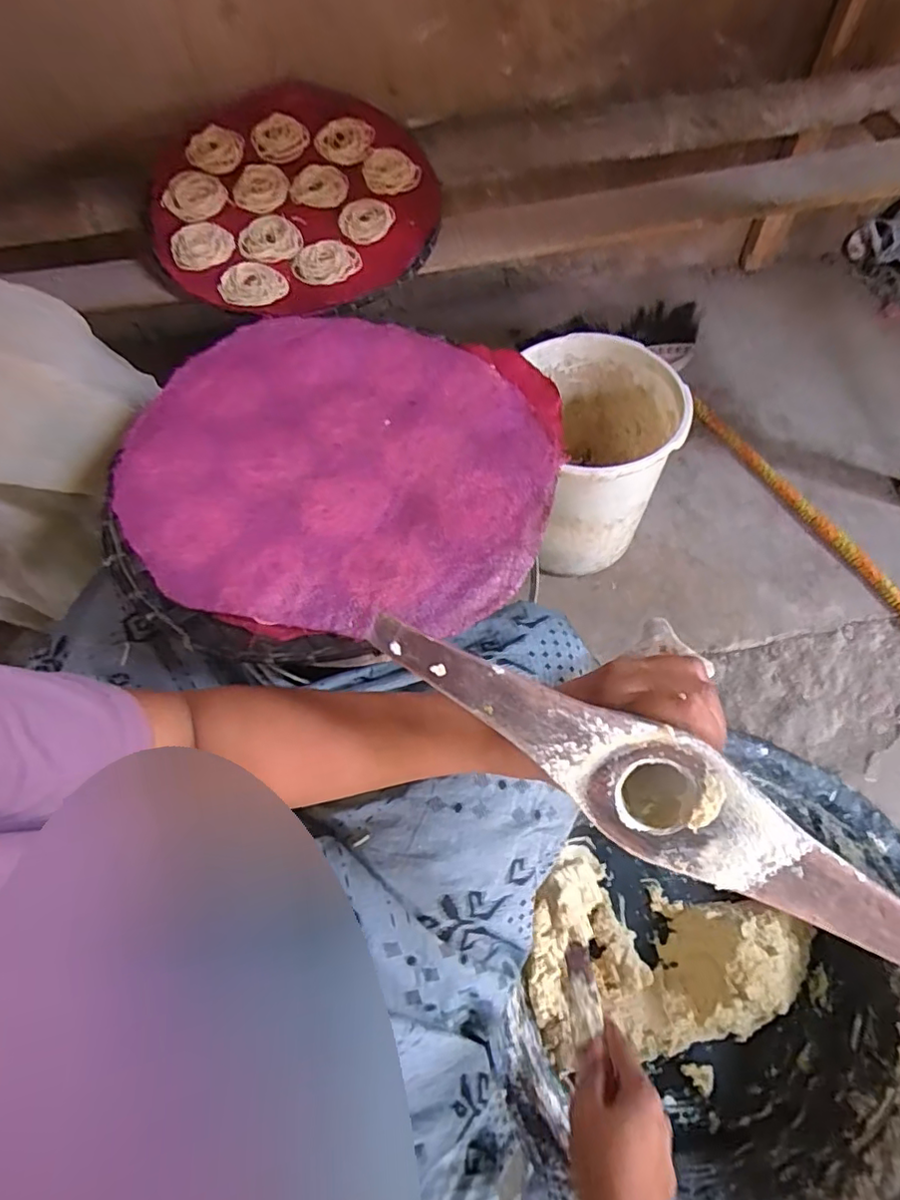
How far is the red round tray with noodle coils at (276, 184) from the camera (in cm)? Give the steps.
Opposite edges: (148, 201), (441, 201)
Physical size ≈ 36.1 cm
Apparent size = 441 − 148 = 293 px
Focal length ≈ 580 px
Distance from the camera = focal length × physical size ÷ apparent size = 580 × 36.1 ÷ 293 = 71.5 cm
